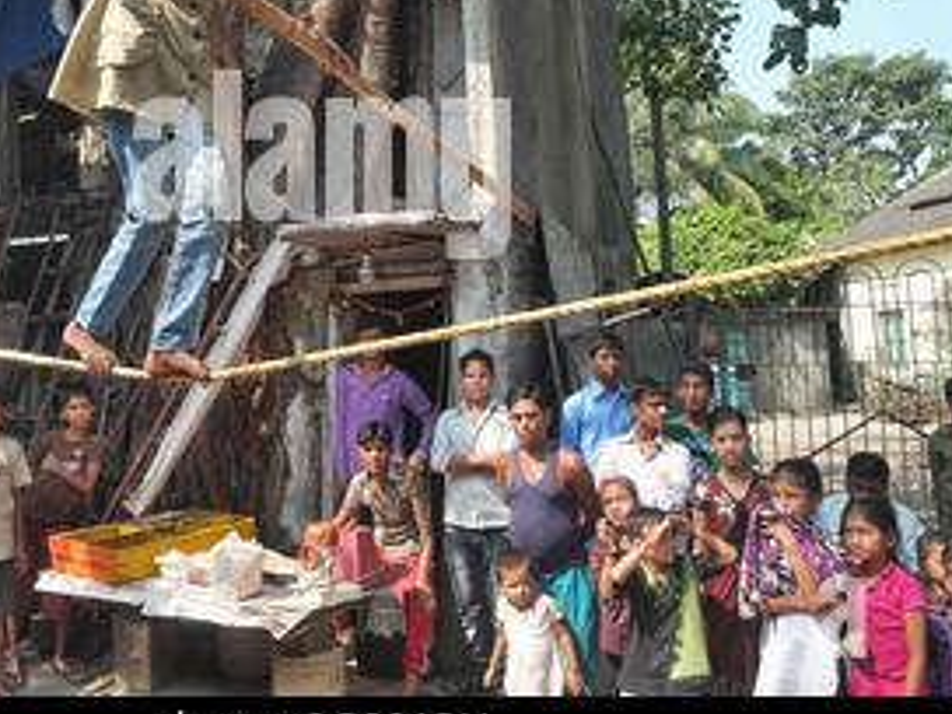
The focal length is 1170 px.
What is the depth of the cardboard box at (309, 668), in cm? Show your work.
Edge pixels: (270, 671), (347, 670)
Physical size ≈ 32.5 cm
Size in pixels = √((347 − 270)² + (671 − 670)²) = 77 px
Depth = focal length × physical size ÷ size in pixels = 1170 × 32.5 ÷ 77 = 493.8 cm
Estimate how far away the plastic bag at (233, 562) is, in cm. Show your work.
Edge pixels: (234, 534), (234, 599)
Physical size ≈ 25.4 cm
Size in pixels = 599 − 534 = 65 px
Depth = focal length × physical size ÷ size in pixels = 1170 × 25.4 ÷ 65 = 457.2 cm
